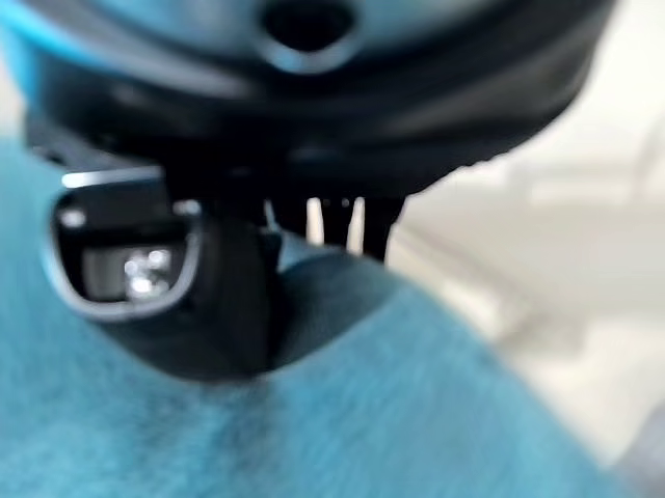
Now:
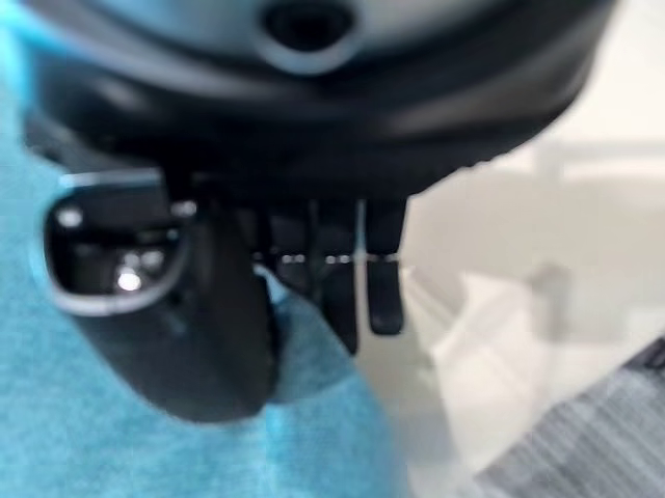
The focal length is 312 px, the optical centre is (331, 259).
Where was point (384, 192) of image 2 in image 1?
on the gripper
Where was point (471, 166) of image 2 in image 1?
on the gripper
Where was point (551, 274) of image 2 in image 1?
[642, 260]
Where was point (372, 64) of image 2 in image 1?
on the gripper
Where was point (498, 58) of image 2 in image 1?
on the gripper
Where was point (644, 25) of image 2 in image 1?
out of view
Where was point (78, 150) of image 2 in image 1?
on the gripper
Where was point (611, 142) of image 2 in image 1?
out of view
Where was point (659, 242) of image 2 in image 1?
out of view
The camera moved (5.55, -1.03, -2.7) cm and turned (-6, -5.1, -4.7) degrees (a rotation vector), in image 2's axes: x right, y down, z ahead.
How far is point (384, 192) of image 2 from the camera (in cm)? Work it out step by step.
In image 1: it moves with the camera, so can't triangulate
Depth by eye ≈ 7.5 cm
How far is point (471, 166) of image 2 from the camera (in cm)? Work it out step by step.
In image 1: it moves with the camera, so can't triangulate
Depth by eye ≈ 6.5 cm
